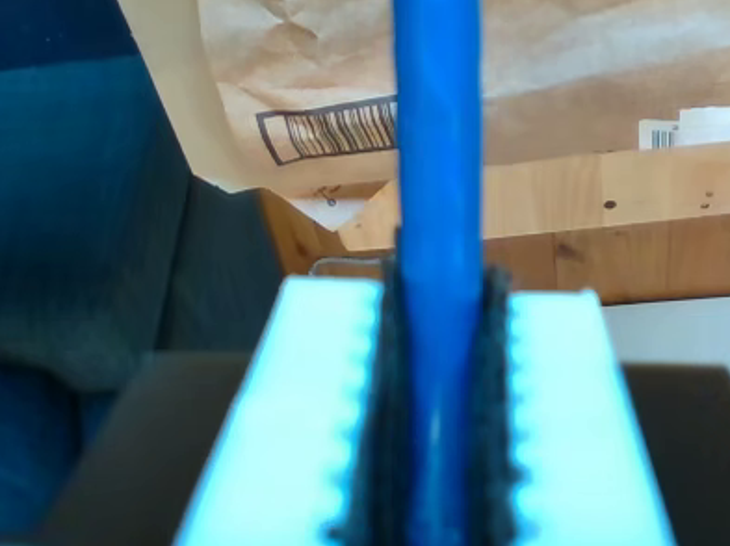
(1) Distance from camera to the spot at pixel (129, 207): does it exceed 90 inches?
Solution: Nope
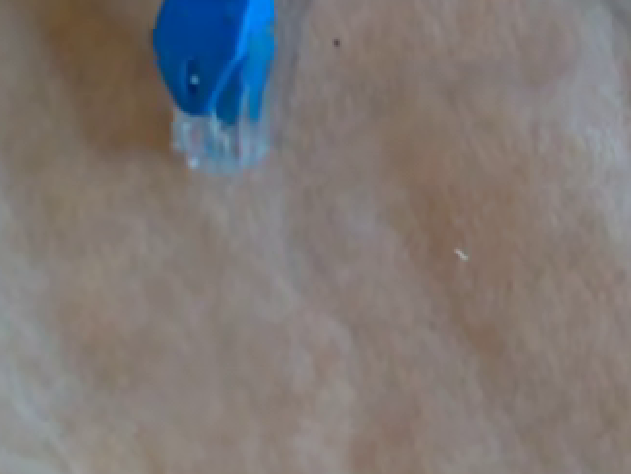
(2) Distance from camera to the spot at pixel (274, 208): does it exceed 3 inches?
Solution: Yep
